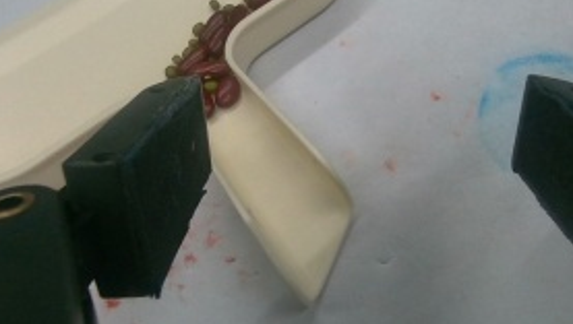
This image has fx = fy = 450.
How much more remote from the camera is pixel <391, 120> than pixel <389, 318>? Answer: Around 0.025 m deeper.
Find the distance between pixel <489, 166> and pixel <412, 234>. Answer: Estimated: 0.031 m.
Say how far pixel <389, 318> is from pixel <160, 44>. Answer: Approximately 0.138 m.
